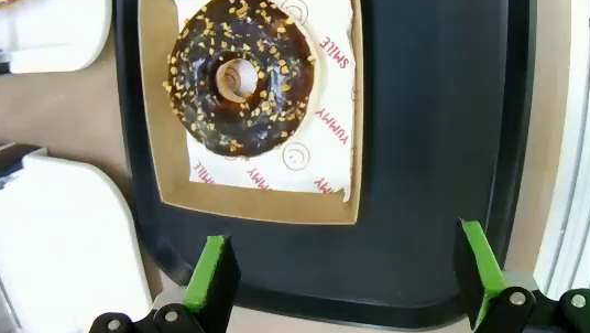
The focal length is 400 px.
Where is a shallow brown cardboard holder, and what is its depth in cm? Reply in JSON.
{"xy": [264, 205], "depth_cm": 25.6}
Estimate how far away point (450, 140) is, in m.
0.23
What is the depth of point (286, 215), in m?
0.25
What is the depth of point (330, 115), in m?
0.24
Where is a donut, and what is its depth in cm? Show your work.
Position in the image: (236, 27)
Edges: (187, 22), (296, 131)
Apparent size = √((296 - 187)² + (131 - 22)²) = 154 px
True size ≈ 9.2 cm
Depth = focal length × true size / apparent size = 400 × 9.2 / 154 = 23.9 cm
